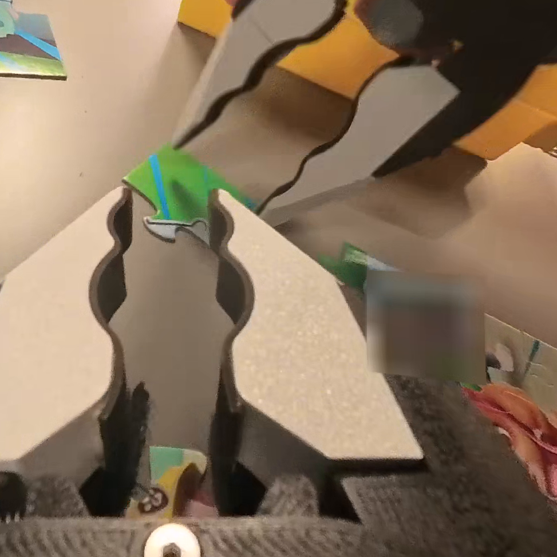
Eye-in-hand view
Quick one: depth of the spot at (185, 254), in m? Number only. 0.206
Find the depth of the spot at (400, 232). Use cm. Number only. 29.3
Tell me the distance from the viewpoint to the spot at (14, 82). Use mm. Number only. 204
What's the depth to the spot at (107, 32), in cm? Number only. 26.0
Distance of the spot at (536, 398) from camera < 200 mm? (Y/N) N
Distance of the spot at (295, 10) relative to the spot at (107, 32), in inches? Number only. 6.0
